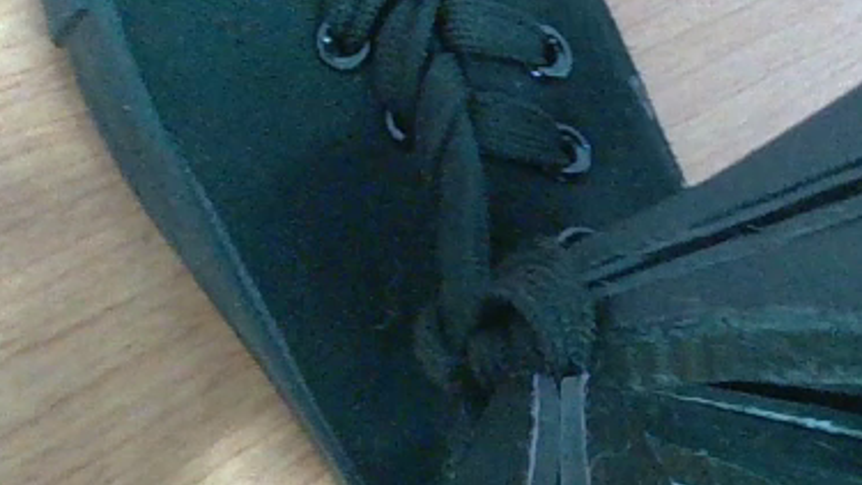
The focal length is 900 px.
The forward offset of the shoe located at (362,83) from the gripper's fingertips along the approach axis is 5.7 centimeters.
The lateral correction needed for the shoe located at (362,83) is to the left.
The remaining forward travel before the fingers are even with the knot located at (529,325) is 0.9 centimeters.
